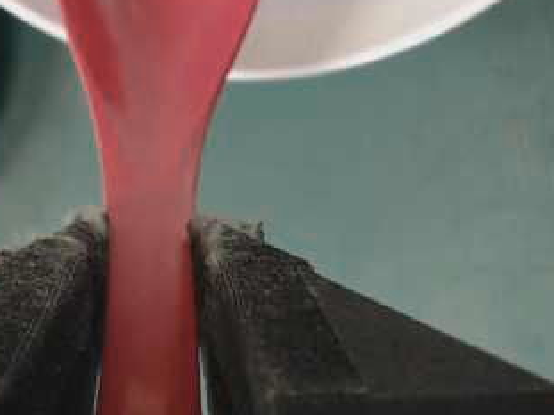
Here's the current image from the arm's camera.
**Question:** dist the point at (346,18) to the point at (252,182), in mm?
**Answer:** Approximately 92 mm

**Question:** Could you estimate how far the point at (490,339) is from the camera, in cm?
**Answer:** Approximately 33.6 cm

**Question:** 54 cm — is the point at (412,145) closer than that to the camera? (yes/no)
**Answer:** Yes

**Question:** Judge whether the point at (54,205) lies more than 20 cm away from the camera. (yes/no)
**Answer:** Yes

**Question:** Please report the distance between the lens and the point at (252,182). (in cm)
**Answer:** Approximately 31.4 cm

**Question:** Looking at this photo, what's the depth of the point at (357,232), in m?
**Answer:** Approximately 0.320 m

